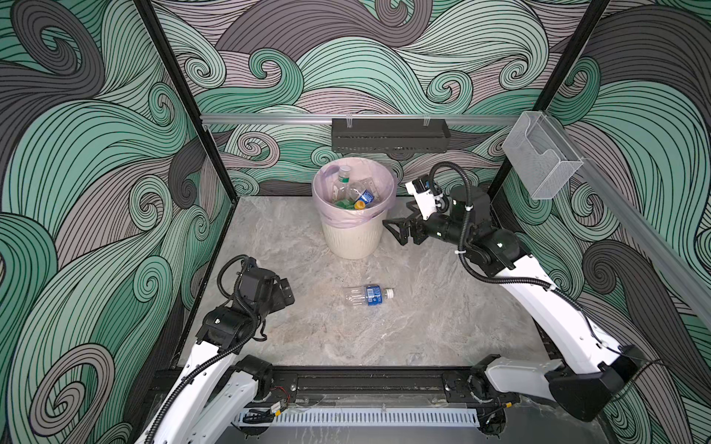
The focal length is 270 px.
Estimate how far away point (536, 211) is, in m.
0.97
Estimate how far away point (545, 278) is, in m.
0.45
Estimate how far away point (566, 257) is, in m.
0.85
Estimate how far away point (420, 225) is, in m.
0.59
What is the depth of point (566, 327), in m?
0.41
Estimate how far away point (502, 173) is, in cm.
114.5
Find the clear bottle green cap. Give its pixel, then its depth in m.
(342, 192), 0.971 m
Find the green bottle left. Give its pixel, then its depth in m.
(346, 204), 0.921 m
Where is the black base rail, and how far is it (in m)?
(290, 387), 0.743 m
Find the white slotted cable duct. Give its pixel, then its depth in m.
(466, 417), 0.710 m
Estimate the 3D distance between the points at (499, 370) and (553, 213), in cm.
56.9
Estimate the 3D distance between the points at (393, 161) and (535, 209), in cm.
55.9
